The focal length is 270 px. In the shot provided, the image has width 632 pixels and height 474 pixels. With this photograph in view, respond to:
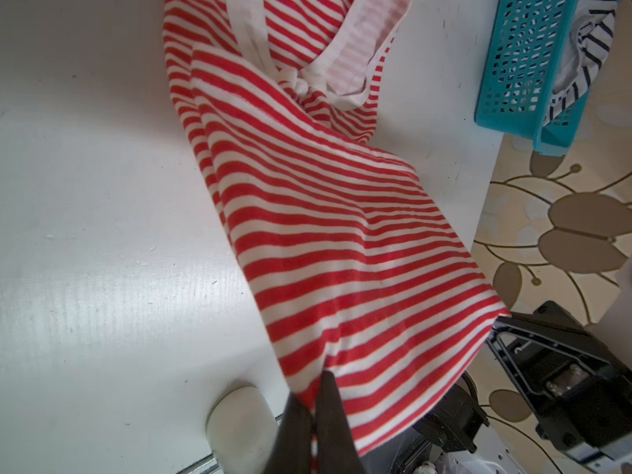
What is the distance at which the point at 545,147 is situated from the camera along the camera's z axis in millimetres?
415

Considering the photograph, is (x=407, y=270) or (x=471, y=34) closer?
(x=407, y=270)

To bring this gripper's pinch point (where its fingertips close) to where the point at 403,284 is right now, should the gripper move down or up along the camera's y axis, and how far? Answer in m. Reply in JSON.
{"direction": "up", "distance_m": 0.023}

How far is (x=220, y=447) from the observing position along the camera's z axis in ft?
0.837

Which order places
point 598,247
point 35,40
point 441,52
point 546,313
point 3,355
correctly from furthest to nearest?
point 598,247, point 441,52, point 546,313, point 3,355, point 35,40

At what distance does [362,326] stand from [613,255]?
2.164 ft

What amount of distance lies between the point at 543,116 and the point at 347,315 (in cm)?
43.4

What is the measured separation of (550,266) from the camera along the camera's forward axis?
22.43 inches

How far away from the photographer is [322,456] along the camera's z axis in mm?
60

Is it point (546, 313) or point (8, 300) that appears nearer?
point (8, 300)

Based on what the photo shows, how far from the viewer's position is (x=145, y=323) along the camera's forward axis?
21.1 centimetres

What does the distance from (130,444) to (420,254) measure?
0.288 m

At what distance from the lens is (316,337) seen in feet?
0.305

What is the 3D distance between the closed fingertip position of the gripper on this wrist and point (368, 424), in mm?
26

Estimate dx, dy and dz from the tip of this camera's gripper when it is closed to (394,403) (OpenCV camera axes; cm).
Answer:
(3.4, 1.5, 1.8)

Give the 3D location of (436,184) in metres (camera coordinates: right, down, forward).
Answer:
(0.202, -0.082, 0.445)

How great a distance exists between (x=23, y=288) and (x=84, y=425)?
0.115 metres

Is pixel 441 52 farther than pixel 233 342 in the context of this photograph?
Yes

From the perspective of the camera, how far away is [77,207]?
166 millimetres

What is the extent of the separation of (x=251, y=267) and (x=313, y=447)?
0.053 m

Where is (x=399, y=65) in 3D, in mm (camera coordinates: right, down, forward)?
(100, -191, 315)

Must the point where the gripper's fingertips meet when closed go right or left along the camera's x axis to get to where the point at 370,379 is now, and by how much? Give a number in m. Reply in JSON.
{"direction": "right", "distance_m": 0.024}

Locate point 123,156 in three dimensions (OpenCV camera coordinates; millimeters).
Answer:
(-128, -50, 174)

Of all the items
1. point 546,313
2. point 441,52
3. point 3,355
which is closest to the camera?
point 3,355

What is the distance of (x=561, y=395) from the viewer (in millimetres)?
209

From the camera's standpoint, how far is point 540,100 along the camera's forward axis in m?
0.370

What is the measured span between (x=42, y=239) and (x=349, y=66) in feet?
0.895
